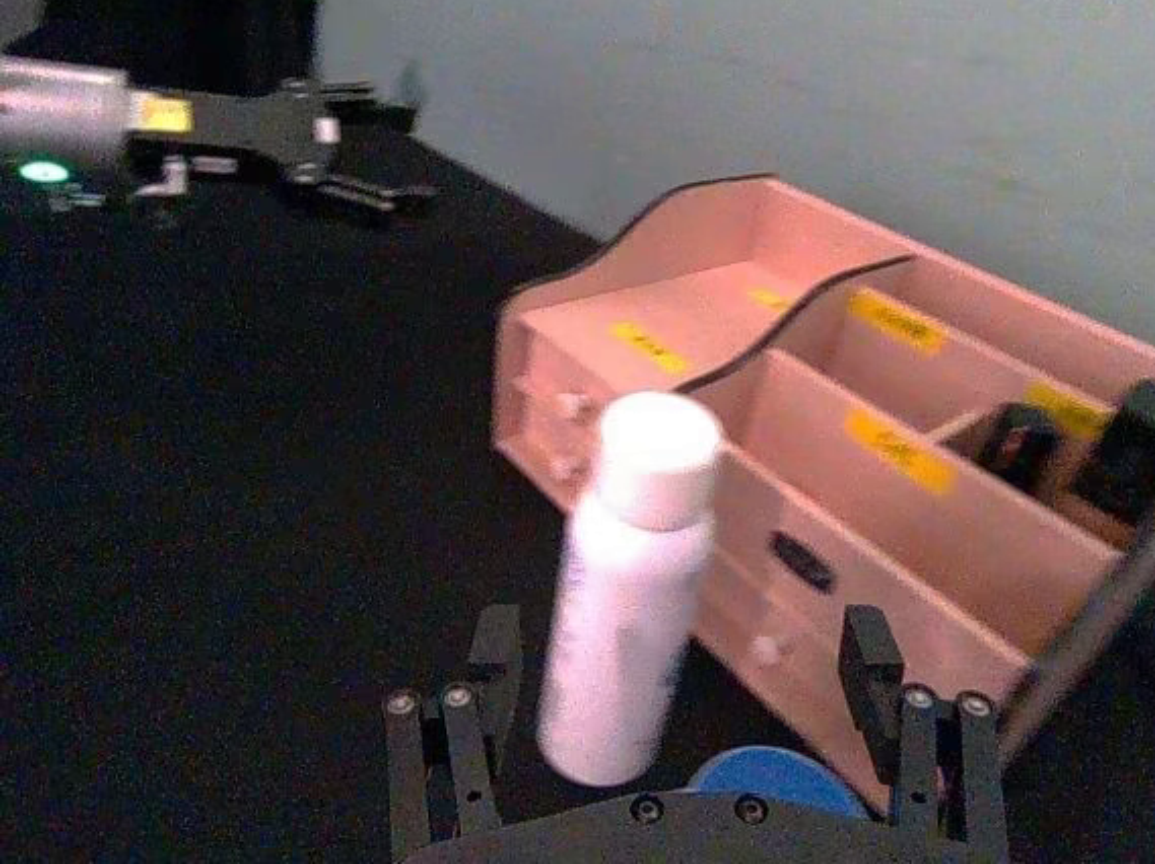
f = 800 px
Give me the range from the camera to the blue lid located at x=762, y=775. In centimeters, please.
The distance between the lens and the blue lid located at x=762, y=775 is 23.7 cm.
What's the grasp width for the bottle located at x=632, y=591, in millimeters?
The bottle located at x=632, y=591 is approximately 42 mm in width.
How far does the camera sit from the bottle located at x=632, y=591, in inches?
The bottle located at x=632, y=591 sits 9.0 in from the camera.
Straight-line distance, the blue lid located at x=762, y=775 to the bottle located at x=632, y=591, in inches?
The distance separating the blue lid located at x=762, y=775 and the bottle located at x=632, y=591 is roughly 2.8 in.
